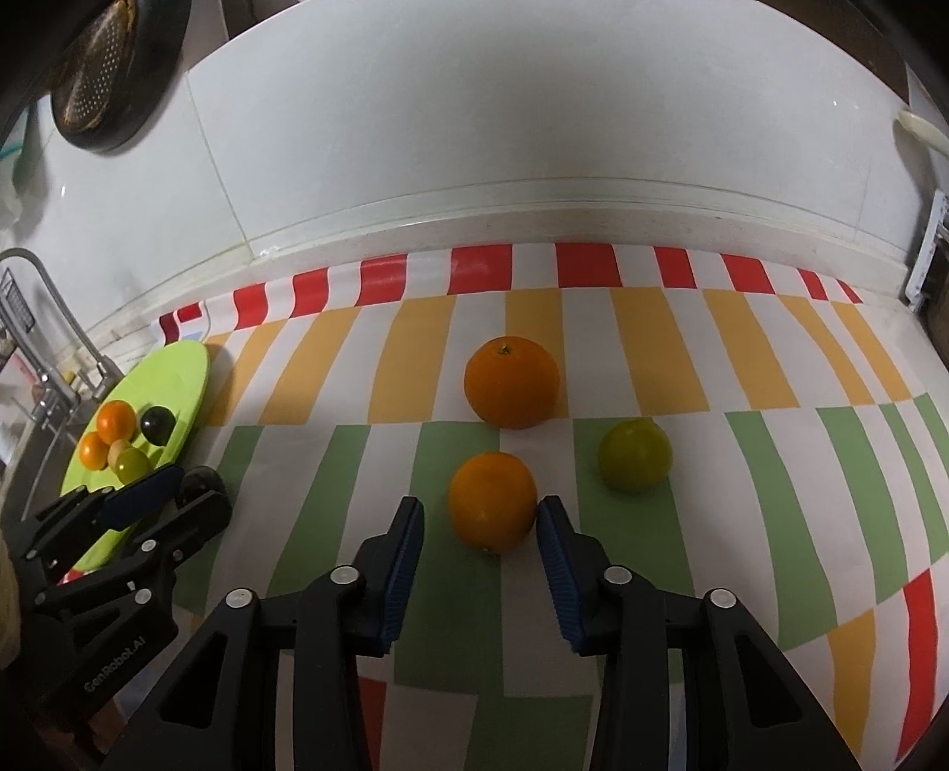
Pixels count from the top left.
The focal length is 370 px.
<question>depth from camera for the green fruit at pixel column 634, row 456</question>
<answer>Approximately 0.124 metres</answer>
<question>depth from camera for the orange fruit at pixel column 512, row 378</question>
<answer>Approximately 0.146 metres</answer>
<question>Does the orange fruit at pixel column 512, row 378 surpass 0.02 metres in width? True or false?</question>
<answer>True</answer>
